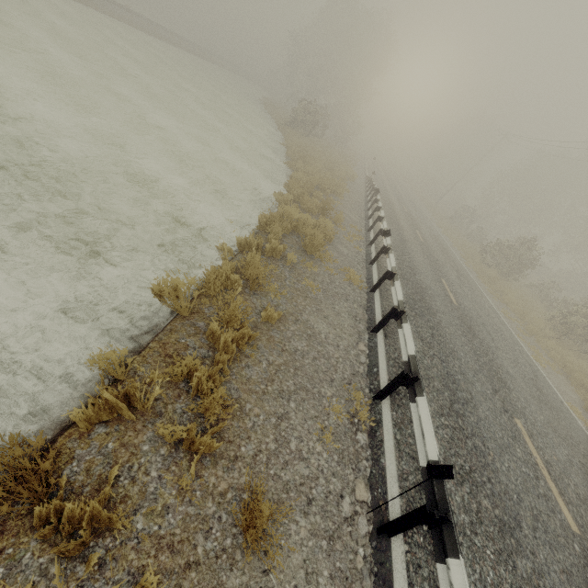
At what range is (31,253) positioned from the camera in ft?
15.6

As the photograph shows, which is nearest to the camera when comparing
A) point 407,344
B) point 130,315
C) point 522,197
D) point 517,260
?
point 130,315

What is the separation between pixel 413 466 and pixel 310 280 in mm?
4482

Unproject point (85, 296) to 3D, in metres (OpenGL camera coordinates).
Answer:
(-3.24, -0.04, -4.58)

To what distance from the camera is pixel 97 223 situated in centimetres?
604

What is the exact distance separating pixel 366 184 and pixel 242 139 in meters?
12.2

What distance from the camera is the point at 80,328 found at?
413 cm

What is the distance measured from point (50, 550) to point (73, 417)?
1047 millimetres

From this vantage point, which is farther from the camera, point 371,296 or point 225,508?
point 371,296

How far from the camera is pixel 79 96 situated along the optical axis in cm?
1068

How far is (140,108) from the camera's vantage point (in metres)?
12.9

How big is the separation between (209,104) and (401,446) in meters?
24.1

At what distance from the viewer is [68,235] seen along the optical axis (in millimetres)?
5398

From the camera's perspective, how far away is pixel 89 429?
3.02m

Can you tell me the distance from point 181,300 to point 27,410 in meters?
2.16

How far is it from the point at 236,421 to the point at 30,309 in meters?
3.22

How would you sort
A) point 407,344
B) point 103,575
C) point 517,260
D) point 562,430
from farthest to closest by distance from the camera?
1. point 517,260
2. point 562,430
3. point 407,344
4. point 103,575

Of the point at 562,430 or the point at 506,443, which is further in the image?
the point at 562,430

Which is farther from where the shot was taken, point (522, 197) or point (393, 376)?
point (522, 197)

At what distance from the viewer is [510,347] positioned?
420 inches

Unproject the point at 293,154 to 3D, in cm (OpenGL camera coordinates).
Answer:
(-3, 914, -1930)

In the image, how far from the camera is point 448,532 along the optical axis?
3014 mm
